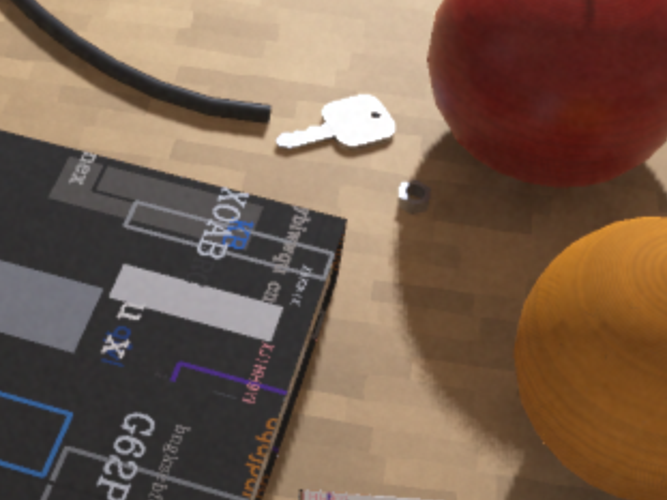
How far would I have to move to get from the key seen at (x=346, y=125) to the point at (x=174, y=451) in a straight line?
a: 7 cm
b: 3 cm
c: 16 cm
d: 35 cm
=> c
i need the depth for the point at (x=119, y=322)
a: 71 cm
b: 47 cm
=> b
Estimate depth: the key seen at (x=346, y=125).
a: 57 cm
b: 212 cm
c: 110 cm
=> a
